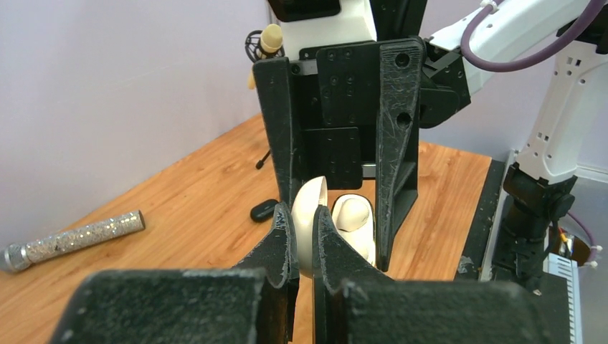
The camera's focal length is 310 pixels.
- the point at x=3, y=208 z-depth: 54.4 cm
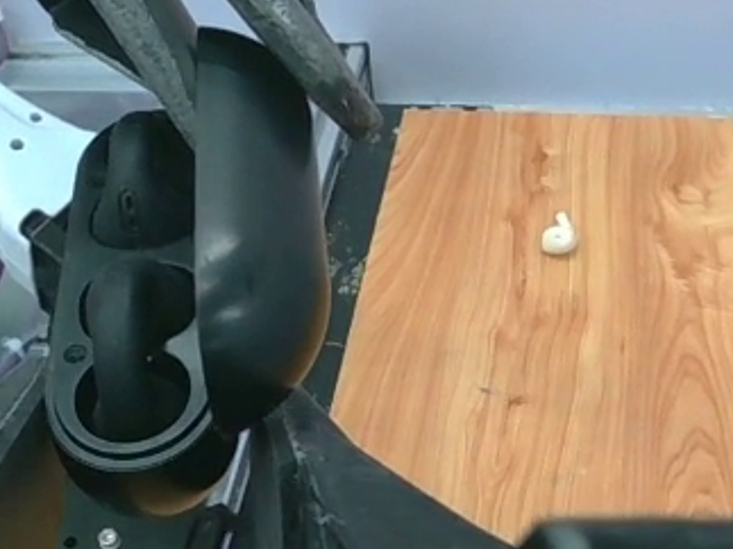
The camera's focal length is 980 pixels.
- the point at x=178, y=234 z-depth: 13.4 cm
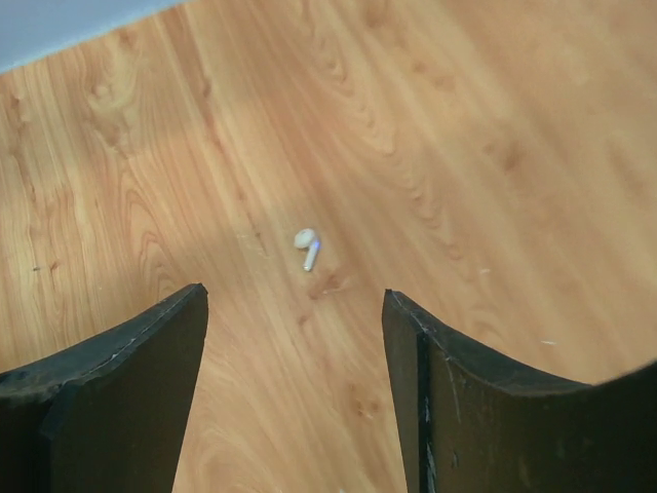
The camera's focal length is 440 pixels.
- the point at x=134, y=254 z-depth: 34.7 cm
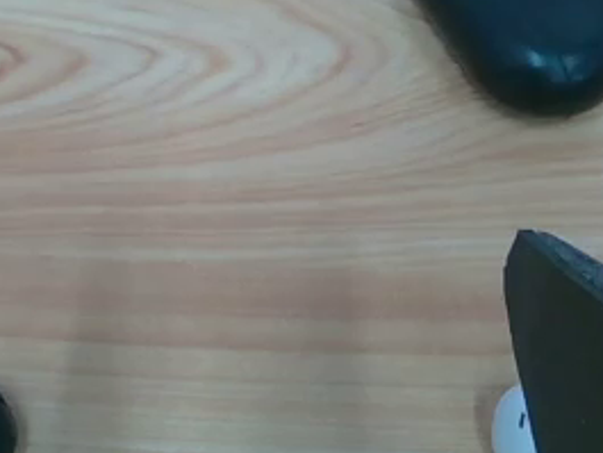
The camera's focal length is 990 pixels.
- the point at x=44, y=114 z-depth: 24.4 cm
